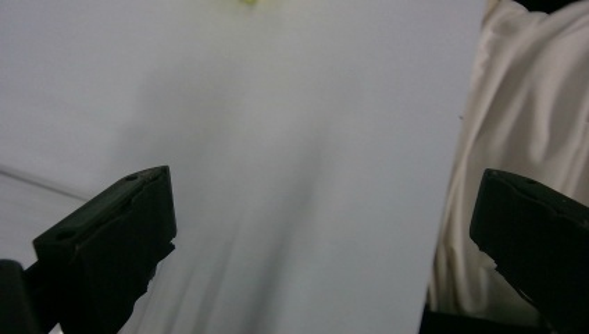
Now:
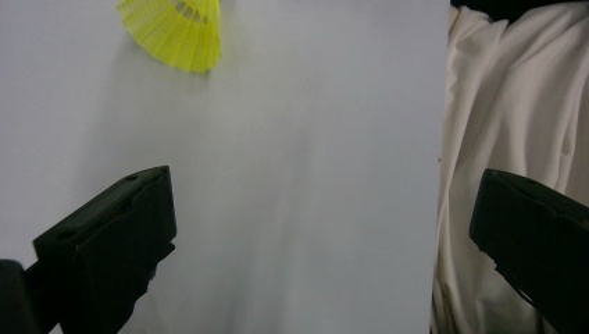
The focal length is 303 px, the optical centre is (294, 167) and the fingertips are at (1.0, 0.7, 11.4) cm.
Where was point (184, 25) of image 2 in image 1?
out of view
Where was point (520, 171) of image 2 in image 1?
[541, 143]
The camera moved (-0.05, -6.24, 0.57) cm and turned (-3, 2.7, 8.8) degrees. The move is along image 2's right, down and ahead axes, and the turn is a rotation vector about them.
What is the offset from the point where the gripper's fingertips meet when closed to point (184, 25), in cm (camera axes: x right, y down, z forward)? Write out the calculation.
Same point in image 1: out of view, so can't triangulate
Depth by eye: about 21.0 cm
Right of the camera = (x - centre x) * depth / focal length = (184 - 294) * 21.0 / 303 = -7.6 cm
Down from the camera = (y - centre y) * depth / focal length = (25 - 167) * 21.0 / 303 = -9.8 cm
From the fingertips = (right, down, depth) - fingertips = (-7.6, -9.8, 21.0) - (1.0, 0.7, 11.4) = (-8.6, -10.5, 9.6) cm
Between the fingers? no
